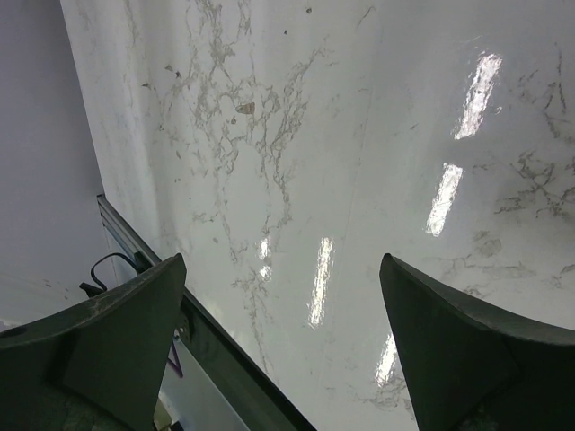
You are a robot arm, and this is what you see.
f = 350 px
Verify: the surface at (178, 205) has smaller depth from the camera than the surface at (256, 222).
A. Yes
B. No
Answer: B
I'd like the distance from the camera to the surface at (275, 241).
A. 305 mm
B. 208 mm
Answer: A
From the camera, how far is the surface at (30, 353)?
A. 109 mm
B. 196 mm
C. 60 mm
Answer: C
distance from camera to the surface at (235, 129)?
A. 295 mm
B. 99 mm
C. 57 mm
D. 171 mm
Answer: A
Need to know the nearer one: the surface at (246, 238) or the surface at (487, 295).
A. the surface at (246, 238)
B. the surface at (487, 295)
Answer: B
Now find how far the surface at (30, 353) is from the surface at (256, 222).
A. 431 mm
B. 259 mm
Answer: B
